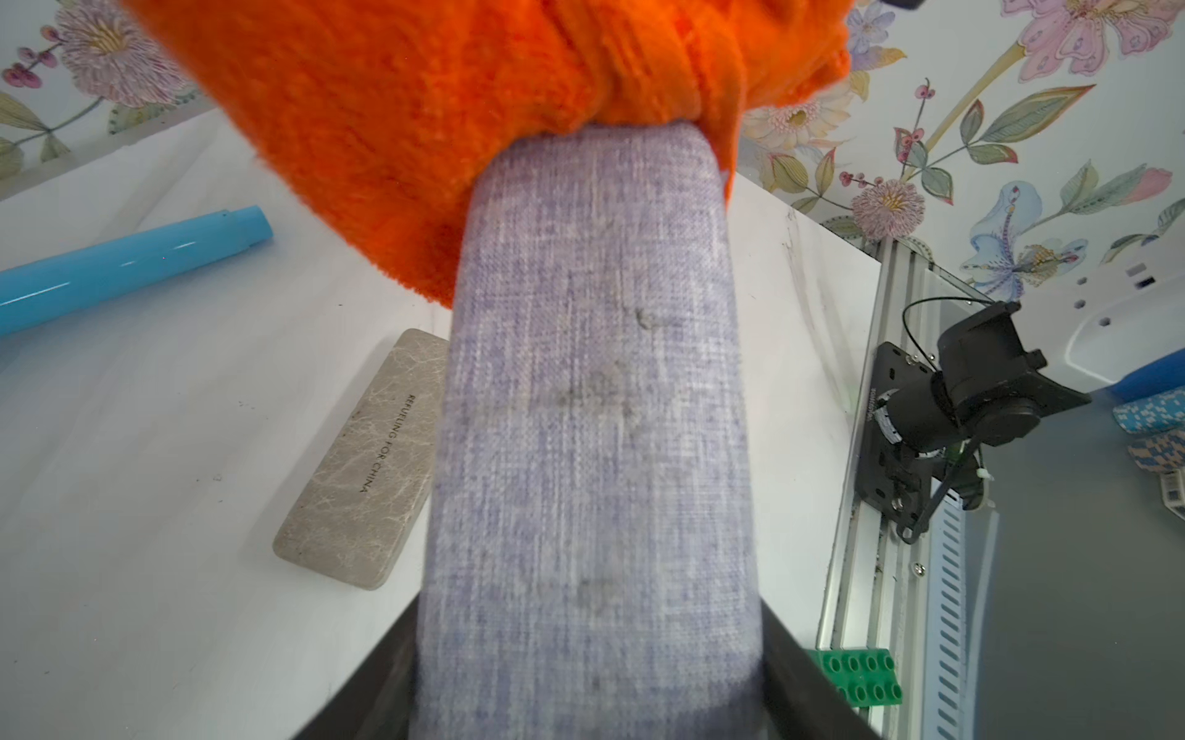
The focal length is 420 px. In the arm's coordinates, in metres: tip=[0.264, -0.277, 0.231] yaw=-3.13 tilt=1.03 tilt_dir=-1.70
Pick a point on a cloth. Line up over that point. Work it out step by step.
Cloth: at (590, 605)
Spot straight below the gripper: (587, 595)
Offset right in the picture: about -0.007 m
Offset up in the picture: about -0.003 m
Picture right, in the arm's axes = (cos(yaw), sin(yaw)) = (cos(-3.13), sin(-3.13)) = (-1.000, -0.012)
Picture up, in the arm's axes = (-sin(yaw), cos(yaw)) = (0.012, -1.000)
Move = offset right * picture right + offset up * picture up = -0.007 * (-1.000, -0.012) + (-0.003) * (0.012, -1.000) = (0.007, 0.003) m
Target = tip + move = (0.264, -0.277) + (0.007, 0.003) = (0.271, -0.274) m
Distance to move = sqrt(0.007^2 + 0.003^2) = 0.008 m
Lined up already (within 0.02 m)? 0.008 < 0.02, so yes
